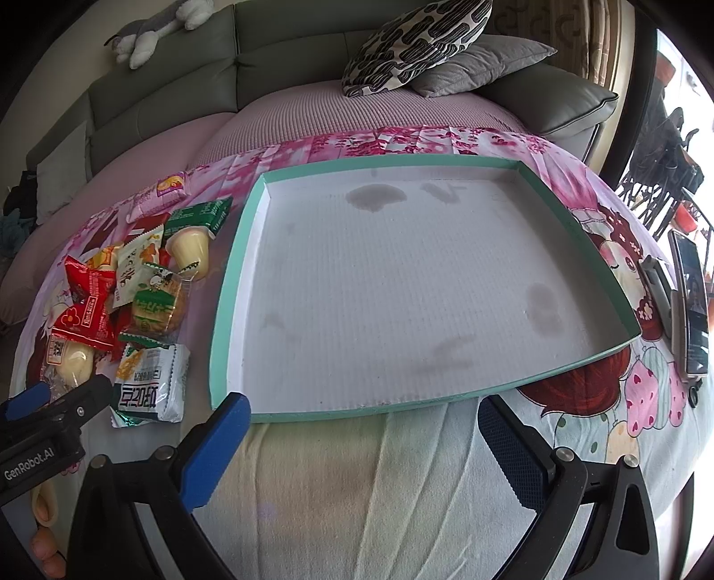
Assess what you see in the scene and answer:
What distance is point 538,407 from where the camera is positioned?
0.446 feet

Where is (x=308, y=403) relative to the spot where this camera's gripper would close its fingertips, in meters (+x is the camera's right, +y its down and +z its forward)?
(-0.032, 0.014, 0.020)

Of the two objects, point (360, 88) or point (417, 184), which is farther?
point (360, 88)

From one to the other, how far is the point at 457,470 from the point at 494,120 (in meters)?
0.595

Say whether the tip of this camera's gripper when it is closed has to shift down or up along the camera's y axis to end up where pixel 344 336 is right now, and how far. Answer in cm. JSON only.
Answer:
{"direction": "up", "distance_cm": 2.3}

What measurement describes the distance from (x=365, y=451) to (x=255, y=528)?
80mm

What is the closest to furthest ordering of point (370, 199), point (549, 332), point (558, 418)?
point (558, 418), point (549, 332), point (370, 199)

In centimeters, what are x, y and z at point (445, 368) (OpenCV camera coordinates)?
(5.0, 3.2, 15.5)

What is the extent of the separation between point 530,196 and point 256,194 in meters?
0.279

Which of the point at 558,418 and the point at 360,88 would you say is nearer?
the point at 558,418

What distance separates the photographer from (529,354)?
154 mm

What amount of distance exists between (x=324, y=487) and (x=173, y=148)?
795mm

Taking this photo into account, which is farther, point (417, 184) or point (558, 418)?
point (417, 184)

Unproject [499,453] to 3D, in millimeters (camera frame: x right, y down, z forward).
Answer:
(51, 52, 84)

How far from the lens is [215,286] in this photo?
0.203 metres

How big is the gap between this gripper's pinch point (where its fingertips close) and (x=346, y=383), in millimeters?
28

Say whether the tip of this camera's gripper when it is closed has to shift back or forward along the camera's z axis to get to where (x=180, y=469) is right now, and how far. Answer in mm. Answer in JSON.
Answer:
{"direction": "back", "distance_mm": 74}

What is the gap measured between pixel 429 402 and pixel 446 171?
9.35 inches

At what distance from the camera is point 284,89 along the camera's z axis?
64.3 cm

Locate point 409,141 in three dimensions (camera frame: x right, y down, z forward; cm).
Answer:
(6.7, -24.3, 32.6)

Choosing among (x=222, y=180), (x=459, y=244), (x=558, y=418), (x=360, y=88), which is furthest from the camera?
(x=360, y=88)

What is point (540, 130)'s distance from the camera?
0.388 meters

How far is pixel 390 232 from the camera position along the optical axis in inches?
8.58

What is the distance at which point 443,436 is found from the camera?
134 mm

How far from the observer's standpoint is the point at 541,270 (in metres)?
0.190

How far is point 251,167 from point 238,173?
0.79 inches

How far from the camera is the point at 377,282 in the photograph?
0.191 meters
